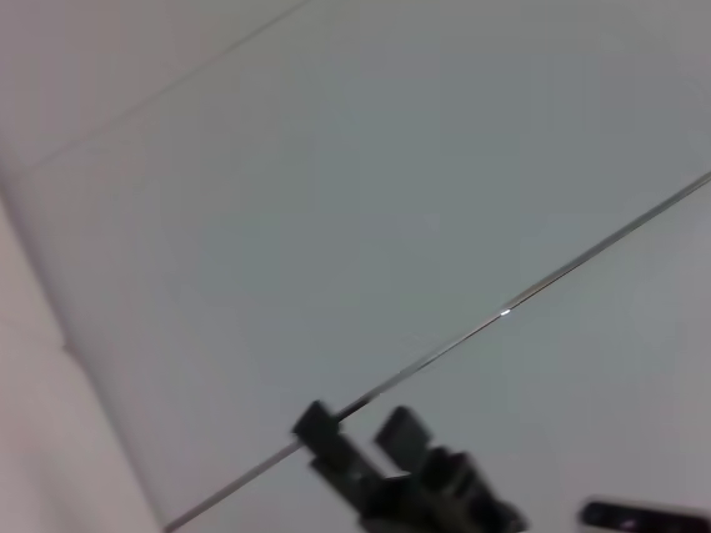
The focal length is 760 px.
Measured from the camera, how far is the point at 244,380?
66.3 cm

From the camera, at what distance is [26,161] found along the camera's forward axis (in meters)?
0.770

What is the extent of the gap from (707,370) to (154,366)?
1.525 ft

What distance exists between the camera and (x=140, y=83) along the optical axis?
2.562 feet

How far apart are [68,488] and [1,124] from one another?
43.8cm

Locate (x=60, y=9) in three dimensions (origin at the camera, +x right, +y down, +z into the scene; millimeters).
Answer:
(-310, -271, 812)

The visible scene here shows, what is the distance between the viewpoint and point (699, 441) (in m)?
0.595

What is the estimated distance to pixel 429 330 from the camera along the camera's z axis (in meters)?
0.652

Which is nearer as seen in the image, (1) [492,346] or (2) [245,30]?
(1) [492,346]

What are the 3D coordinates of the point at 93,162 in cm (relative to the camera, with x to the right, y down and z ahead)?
(-26.0, -10.3, 76.0)

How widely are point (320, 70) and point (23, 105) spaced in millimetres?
309

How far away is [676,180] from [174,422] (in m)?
0.484

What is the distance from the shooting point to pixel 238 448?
0.644 m

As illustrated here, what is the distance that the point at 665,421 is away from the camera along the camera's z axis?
1.976 feet

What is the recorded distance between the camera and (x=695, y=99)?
69.5 cm

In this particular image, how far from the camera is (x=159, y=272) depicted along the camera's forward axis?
710mm

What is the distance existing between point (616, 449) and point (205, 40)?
0.550 m

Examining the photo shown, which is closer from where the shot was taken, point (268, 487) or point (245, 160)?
point (268, 487)

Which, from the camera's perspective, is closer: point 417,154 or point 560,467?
point 560,467

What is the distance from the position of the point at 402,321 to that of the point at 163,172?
0.925 ft

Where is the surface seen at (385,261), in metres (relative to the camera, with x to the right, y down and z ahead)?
(0.027, -0.004, 0.678)
